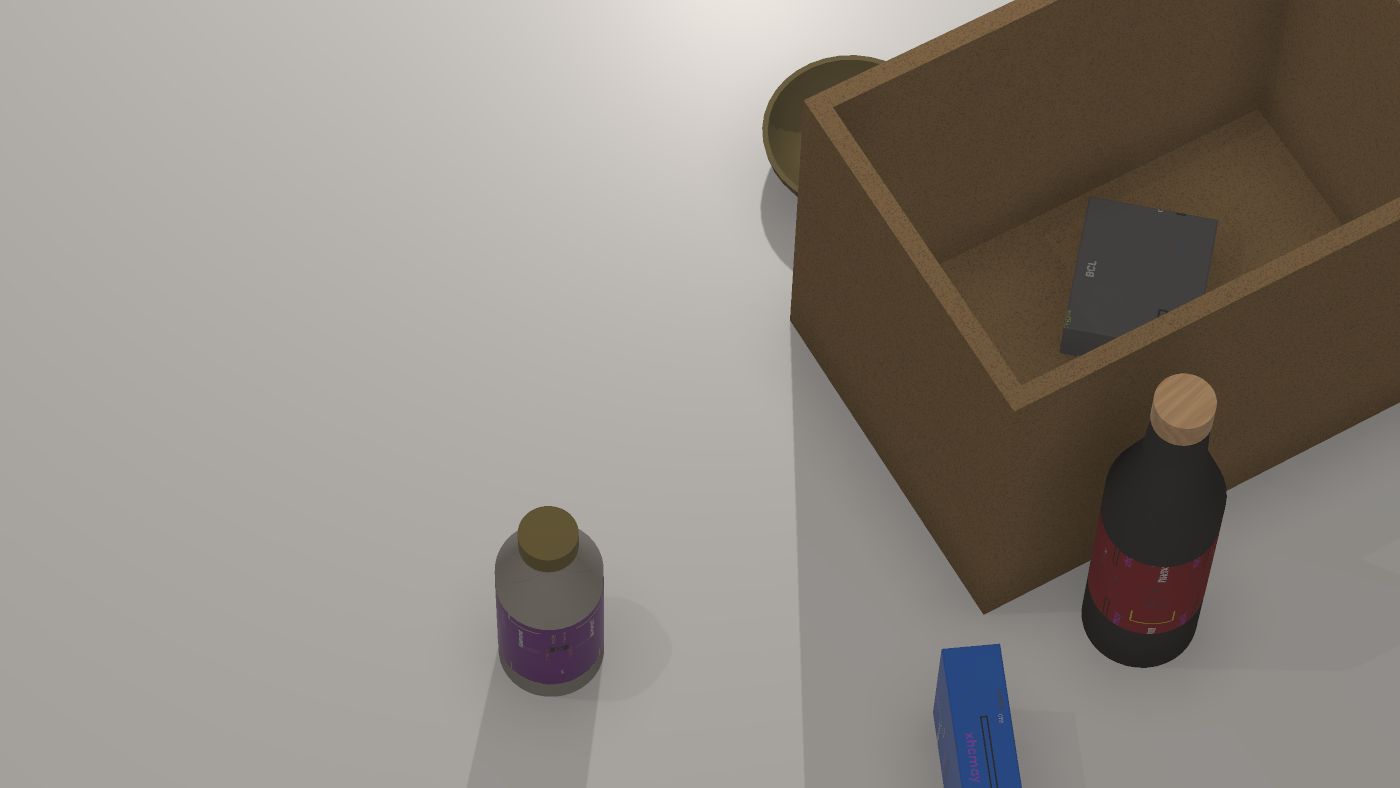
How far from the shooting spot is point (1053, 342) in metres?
2.572

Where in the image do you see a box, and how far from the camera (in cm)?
[1133, 270], 256.0 cm

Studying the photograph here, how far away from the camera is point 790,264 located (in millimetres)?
2596

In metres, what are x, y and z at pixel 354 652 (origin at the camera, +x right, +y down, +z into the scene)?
(-0.177, 0.133, 2.481)

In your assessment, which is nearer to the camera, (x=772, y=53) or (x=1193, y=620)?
(x=1193, y=620)

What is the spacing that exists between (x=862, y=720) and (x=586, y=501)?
0.189 metres

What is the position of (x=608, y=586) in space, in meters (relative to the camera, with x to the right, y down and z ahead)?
(-0.047, 0.100, 2.502)

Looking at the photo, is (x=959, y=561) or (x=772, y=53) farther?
(x=772, y=53)

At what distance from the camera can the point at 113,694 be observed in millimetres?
2468

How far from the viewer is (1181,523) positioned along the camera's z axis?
2.353m

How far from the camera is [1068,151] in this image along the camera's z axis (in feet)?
8.411

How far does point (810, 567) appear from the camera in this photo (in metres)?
2.509

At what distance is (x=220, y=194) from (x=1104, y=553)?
537 millimetres

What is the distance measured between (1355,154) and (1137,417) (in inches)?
9.82

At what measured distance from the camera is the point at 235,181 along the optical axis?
2.616 m

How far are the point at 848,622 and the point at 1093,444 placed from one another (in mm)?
183

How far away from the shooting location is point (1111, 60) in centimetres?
250.3
